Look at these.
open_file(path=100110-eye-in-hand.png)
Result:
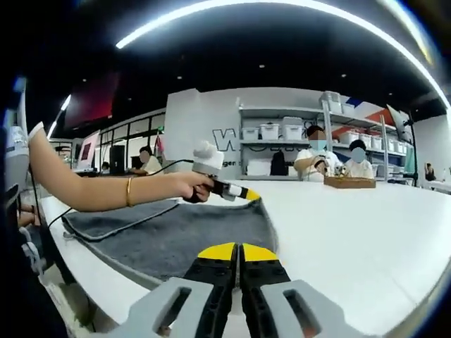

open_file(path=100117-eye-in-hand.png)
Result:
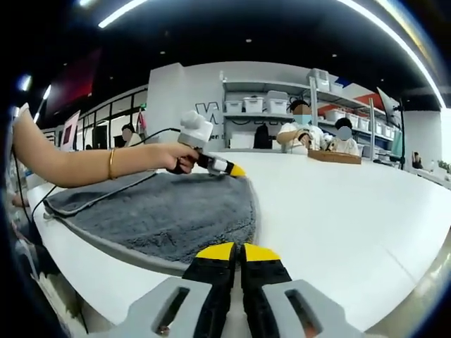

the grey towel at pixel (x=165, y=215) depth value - 0.2 meters
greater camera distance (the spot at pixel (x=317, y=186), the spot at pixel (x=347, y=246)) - the spot at pixel (x=317, y=186)
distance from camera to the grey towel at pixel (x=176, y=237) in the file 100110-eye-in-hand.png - 0.2 meters
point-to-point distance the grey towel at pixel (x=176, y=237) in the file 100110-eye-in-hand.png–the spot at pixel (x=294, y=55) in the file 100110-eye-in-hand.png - 2.7 meters
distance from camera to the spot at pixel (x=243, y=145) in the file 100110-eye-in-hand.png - 2.8 meters
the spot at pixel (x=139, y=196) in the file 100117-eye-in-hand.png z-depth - 0.2 meters
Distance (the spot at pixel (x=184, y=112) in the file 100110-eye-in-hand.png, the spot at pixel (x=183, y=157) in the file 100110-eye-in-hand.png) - 1.0 meters
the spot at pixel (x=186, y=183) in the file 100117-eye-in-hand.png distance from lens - 0.3 meters
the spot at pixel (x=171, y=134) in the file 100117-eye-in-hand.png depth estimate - 2.7 meters
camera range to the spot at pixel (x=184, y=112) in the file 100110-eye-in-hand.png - 2.8 meters
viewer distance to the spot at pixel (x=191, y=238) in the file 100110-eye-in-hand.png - 0.2 meters
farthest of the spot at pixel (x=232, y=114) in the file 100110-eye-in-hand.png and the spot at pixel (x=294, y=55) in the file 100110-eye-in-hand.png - the spot at pixel (x=232, y=114) in the file 100110-eye-in-hand.png
